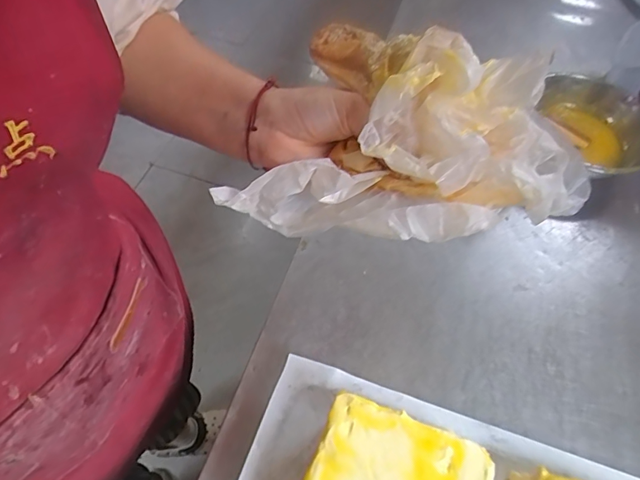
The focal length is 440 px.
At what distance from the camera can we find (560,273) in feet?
1.758

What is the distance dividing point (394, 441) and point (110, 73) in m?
0.322

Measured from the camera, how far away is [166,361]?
524 mm

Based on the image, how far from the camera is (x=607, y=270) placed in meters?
0.538

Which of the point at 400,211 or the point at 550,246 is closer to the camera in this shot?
the point at 400,211

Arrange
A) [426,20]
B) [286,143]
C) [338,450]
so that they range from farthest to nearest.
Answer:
[426,20], [338,450], [286,143]

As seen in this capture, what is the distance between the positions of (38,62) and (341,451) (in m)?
0.312

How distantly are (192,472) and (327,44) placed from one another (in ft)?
3.425

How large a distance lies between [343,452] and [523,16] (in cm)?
89.2

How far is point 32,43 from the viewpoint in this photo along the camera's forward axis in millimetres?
216

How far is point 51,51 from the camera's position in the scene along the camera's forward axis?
22.6 centimetres

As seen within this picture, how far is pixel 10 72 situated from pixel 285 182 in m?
0.148

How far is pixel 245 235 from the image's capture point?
1397 mm

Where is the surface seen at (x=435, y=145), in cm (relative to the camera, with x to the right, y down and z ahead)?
(7.1, -5.8, 26.8)

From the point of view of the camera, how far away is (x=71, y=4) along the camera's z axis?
0.756 feet

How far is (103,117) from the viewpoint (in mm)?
279

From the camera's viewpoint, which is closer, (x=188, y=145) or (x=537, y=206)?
(x=537, y=206)

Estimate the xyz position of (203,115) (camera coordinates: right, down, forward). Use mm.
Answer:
(-84, -90, 318)

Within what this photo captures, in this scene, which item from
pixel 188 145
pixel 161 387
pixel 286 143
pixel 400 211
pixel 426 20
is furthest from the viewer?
pixel 188 145

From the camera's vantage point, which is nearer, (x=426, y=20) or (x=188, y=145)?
(x=426, y=20)

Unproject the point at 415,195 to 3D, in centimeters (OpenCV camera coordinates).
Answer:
(5.9, -2.8, 27.2)

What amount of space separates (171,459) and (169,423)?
1.454 ft

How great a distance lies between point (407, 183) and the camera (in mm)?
279
